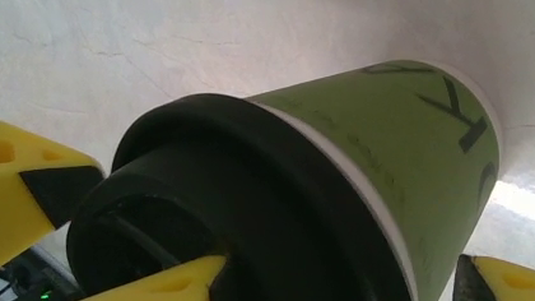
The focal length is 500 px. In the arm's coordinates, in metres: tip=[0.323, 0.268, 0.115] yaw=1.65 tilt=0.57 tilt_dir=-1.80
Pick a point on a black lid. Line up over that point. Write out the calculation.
Black lid: at (212, 177)
Spot straight below the gripper: (348, 282)
Offset right in the picture ≈ -0.026 m
Offset up in the picture ≈ 0.018 m
Picture right, in the arm's axes = (cos(yaw), sin(yaw)) = (cos(1.65), sin(1.65)) = (-0.079, 0.997)
Picture up, in the arm's axes = (-sin(yaw), cos(yaw)) = (-0.997, -0.079)
Move = offset right × picture right + offset up × picture up = -0.026 × (-0.079, 0.997) + 0.018 × (-0.997, -0.079) = (-0.016, -0.027) m
Target = tip + move = (0.323, 0.268) + (-0.016, -0.027) = (0.307, 0.241) m
Distance to move = √((-0.016)² + (-0.027)²) = 0.031 m
Lined up before the move (within 0.02 m)? 0.031 ≥ 0.02, so no
